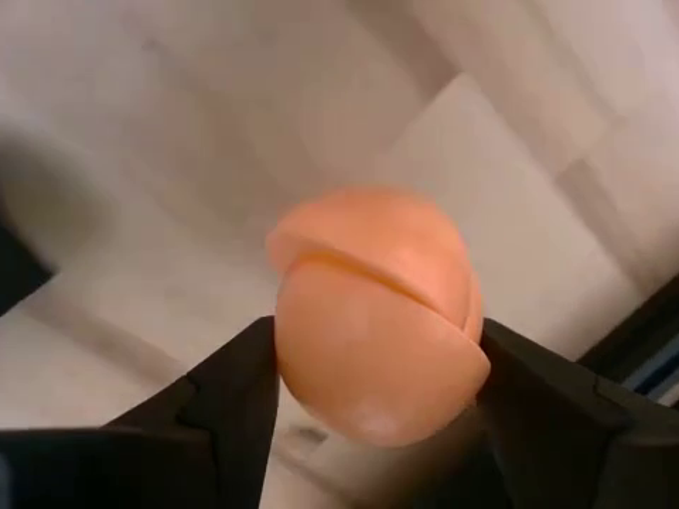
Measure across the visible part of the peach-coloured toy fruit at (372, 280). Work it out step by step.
True span ≈ 5.1 cm
Endpoints: (359, 188), (396, 446)
Apparent span = √((396 − 359)² + (446 − 188)²) = 261 px
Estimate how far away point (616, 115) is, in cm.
14.5
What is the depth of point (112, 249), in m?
0.136
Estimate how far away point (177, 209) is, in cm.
13.5
